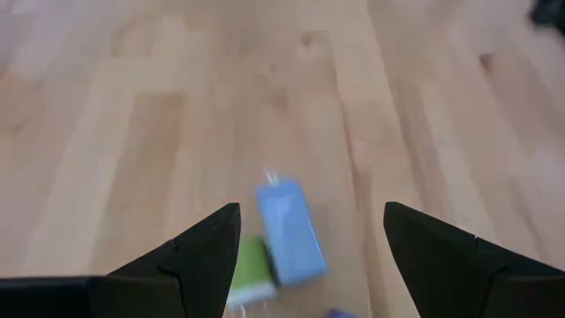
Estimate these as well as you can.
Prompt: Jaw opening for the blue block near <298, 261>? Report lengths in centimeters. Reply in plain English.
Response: The width across the blue block near <298, 261> works out to 2.6 centimeters.

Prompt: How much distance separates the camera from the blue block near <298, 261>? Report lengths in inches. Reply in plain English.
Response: The z-distance from the camera to the blue block near <298, 261> is 5.9 inches.

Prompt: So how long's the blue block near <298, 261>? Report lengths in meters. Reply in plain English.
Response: The true length of the blue block near <298, 261>, not its pixel size, is 0.055 meters.

